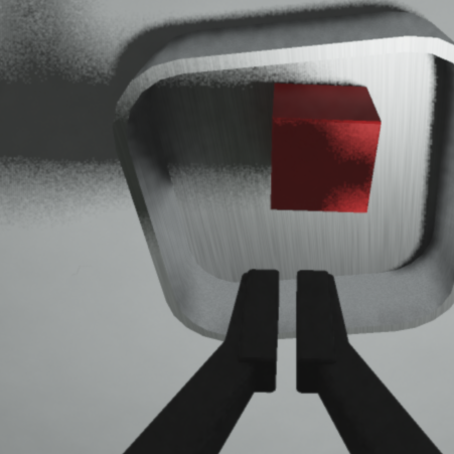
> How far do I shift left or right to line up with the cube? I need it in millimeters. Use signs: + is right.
12
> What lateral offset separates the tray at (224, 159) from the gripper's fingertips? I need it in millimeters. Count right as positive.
-30
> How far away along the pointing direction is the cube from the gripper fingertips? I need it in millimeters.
60
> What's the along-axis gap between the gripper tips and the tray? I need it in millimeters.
97
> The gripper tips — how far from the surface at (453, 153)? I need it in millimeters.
106
